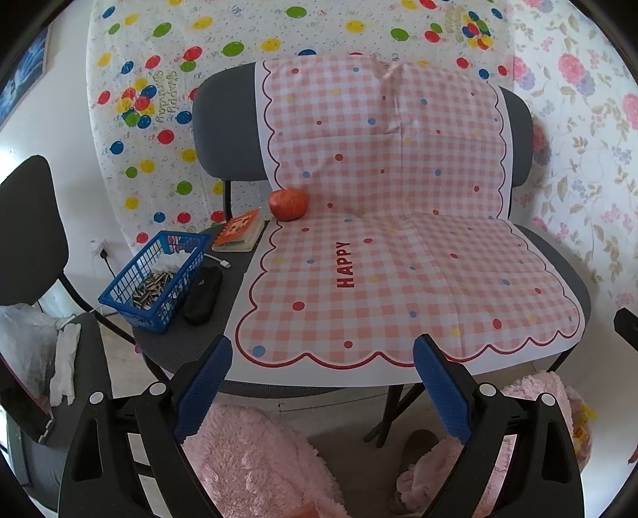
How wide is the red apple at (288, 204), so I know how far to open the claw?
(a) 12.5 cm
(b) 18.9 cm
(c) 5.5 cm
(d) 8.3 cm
(d) 8.3 cm
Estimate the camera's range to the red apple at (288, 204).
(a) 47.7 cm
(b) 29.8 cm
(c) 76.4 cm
(a) 47.7 cm
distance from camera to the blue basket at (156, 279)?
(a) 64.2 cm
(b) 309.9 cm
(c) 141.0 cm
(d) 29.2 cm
(d) 29.2 cm
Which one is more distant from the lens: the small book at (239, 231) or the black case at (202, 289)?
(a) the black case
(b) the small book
(b) the small book
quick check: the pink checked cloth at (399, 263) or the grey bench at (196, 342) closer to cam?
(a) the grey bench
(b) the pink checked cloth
(a) the grey bench
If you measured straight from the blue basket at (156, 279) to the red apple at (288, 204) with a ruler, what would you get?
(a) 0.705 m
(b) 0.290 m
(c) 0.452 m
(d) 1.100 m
(b) 0.290 m
